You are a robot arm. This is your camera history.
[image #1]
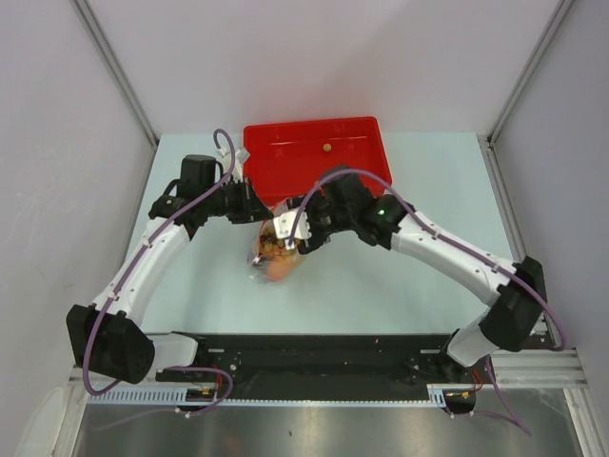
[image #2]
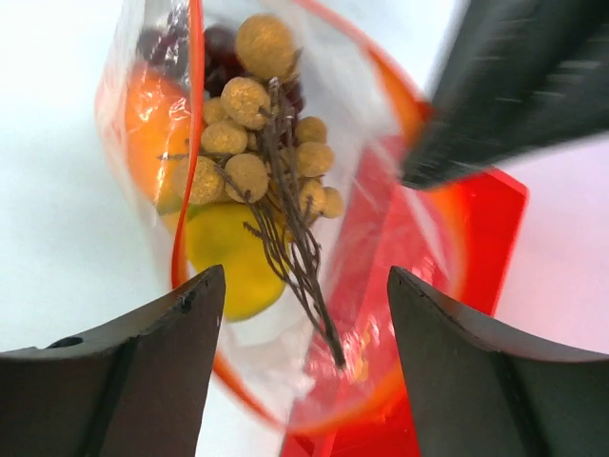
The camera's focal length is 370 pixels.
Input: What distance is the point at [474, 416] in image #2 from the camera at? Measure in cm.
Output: The depth is 7.2 cm.
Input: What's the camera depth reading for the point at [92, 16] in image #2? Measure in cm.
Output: About 24.8 cm from the camera.
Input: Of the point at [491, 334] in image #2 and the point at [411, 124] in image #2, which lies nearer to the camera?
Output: That's the point at [491, 334] in image #2.
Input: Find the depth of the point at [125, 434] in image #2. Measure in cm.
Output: Somewhere near 7.4 cm.
